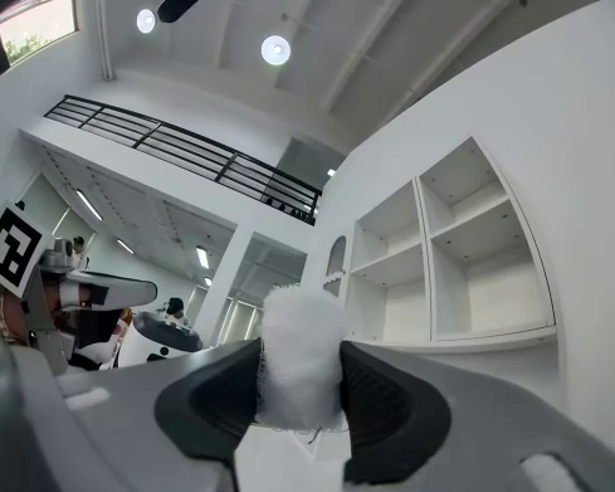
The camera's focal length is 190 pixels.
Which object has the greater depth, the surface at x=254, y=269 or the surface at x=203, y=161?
The surface at x=254, y=269
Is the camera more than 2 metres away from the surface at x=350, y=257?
No
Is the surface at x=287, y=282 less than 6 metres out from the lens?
Yes
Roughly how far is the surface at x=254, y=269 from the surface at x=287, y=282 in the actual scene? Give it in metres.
0.76 metres
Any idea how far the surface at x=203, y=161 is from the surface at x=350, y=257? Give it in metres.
2.67 metres
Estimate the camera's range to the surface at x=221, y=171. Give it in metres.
2.48 metres
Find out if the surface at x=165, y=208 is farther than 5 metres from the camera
No
